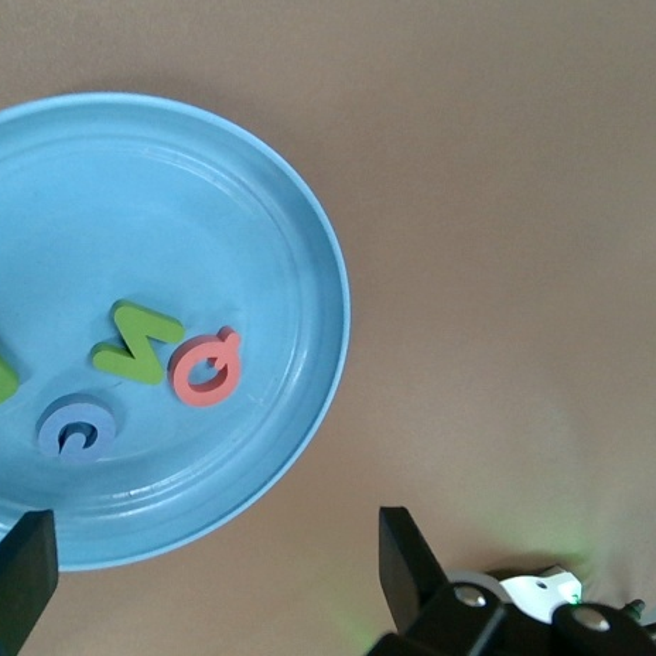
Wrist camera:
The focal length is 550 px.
find the forward offset of the blue plate at (67, 207) from the fingertips along the gripper's pointing direction Answer: Looks like 5.0 centimetres.
Relative to the hand, does the blue plate at (67, 207) fall on the left or right? Answer: Should be left.
Estimate the vertical offset, in the gripper frame, from the end-effector axis to the blue plate at (67, 207). Answer: Around 9.6 centimetres up, I think.
